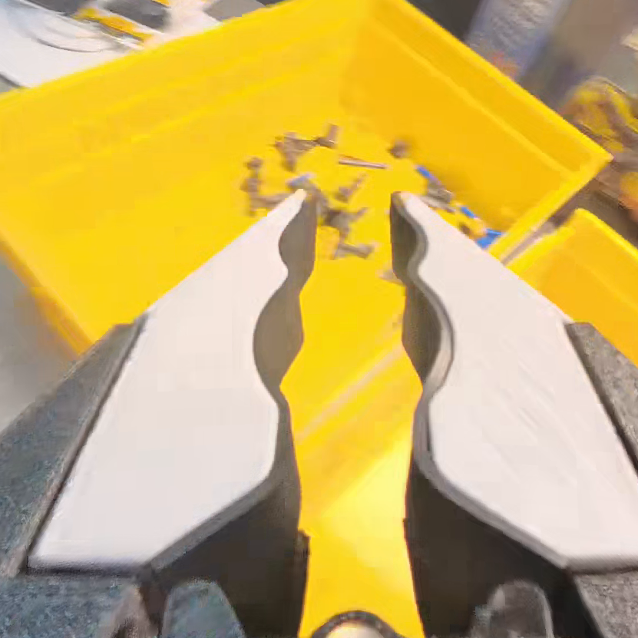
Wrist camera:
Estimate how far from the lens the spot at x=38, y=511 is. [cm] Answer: 7.2 cm
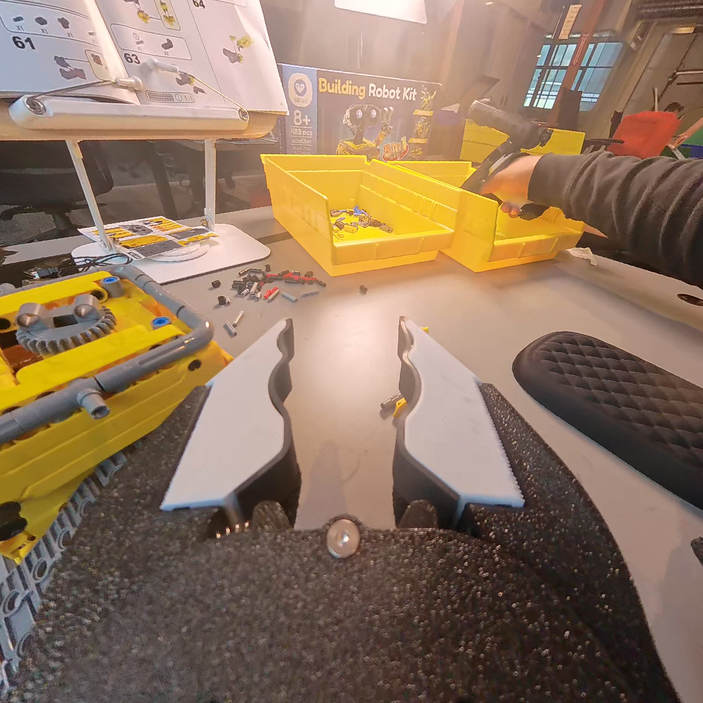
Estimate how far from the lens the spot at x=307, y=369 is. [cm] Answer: 26.9 cm
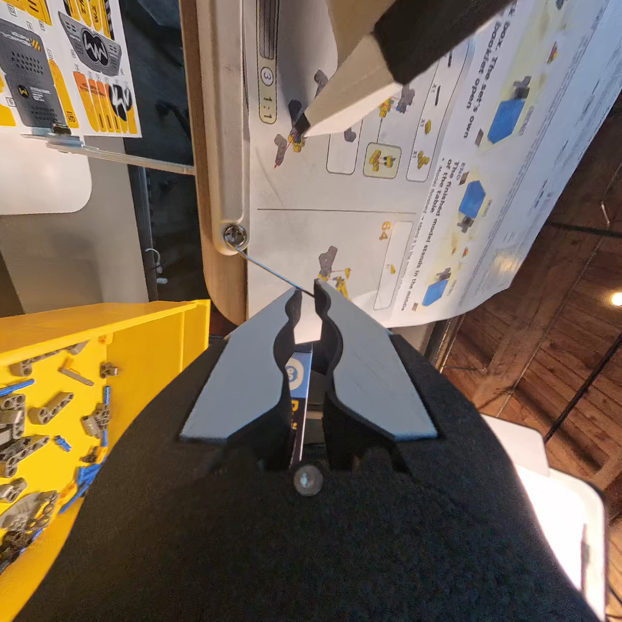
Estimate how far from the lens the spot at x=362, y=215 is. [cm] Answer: 16.5 cm
